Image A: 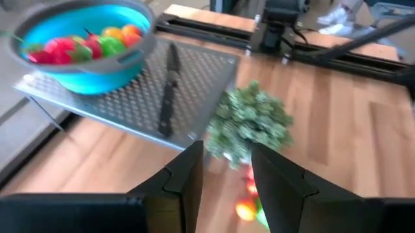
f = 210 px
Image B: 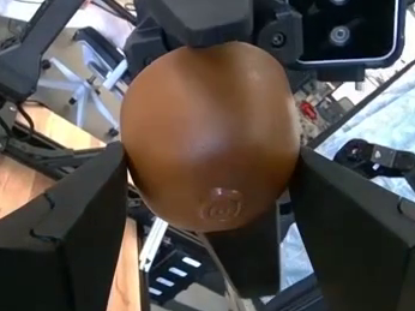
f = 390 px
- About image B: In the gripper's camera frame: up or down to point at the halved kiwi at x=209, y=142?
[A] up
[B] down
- A
